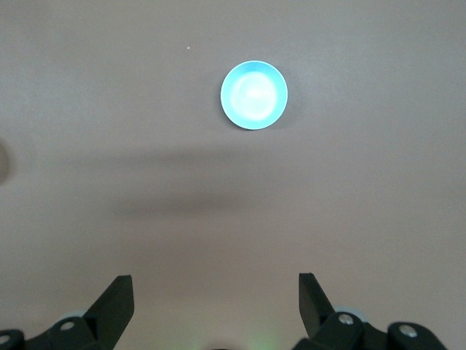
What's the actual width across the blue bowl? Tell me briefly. 5.0 inches
